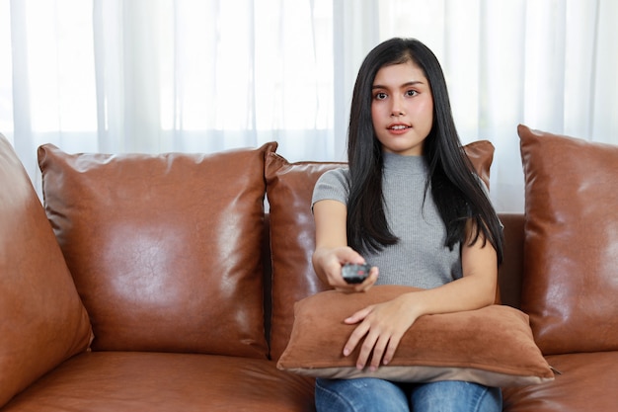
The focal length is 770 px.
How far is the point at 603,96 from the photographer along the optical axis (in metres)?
2.20

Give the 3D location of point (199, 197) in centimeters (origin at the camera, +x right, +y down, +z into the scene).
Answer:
(-26, -2, 181)

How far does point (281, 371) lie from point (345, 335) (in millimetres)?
399

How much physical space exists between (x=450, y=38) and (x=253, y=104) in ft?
1.97

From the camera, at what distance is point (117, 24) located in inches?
90.4

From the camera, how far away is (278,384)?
1.55m

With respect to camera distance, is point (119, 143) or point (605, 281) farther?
point (119, 143)

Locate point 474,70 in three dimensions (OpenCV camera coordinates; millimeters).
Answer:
(475, -388, 2207)

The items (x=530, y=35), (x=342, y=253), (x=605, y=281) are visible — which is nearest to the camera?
(x=342, y=253)

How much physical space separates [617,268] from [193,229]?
961mm

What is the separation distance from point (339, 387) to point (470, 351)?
0.78ft

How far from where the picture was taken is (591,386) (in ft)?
4.82

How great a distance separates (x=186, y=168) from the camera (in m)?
1.86

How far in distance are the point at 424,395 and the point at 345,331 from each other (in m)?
0.18

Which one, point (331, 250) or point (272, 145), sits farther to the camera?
point (272, 145)

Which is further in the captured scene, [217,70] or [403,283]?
[217,70]

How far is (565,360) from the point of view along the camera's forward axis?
167 centimetres

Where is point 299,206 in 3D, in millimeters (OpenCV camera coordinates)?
(-22, 0, 1817)

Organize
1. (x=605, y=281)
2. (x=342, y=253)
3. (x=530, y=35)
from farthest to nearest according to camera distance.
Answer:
(x=530, y=35) > (x=605, y=281) > (x=342, y=253)

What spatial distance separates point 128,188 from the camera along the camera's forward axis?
1827mm

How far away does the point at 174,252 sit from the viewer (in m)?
1.77

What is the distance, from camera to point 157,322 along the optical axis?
1750 mm

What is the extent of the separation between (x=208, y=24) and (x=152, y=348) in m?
1.00
